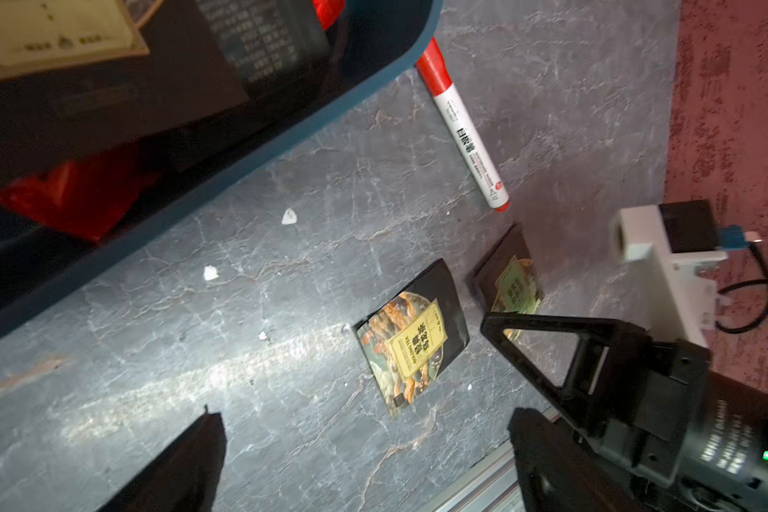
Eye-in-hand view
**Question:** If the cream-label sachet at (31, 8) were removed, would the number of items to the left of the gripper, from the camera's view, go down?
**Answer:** Yes.

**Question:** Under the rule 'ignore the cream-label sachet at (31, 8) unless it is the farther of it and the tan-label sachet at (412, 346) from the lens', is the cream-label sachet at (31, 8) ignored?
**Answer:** Yes.

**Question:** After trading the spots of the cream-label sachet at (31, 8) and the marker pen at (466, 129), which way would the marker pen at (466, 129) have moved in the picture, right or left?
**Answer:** Left.

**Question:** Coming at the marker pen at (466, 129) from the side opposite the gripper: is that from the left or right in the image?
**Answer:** Right.

